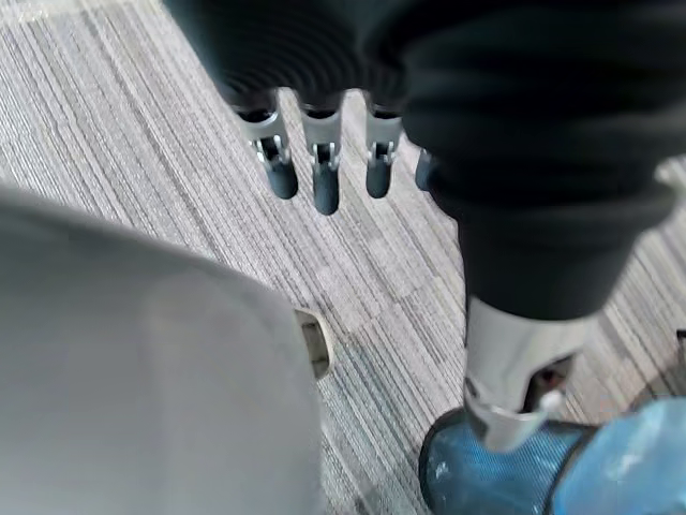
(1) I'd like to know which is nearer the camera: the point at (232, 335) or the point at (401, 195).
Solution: That's the point at (232, 335).
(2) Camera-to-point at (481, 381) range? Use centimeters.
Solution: 6.4 centimetres or so.
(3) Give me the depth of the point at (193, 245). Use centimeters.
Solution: Close to 44.9 centimetres.
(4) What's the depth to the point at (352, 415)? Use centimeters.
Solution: 46.0 centimetres, roughly.
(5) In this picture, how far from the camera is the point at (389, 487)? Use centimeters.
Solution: Roughly 45.3 centimetres from the viewpoint.
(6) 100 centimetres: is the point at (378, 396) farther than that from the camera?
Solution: no
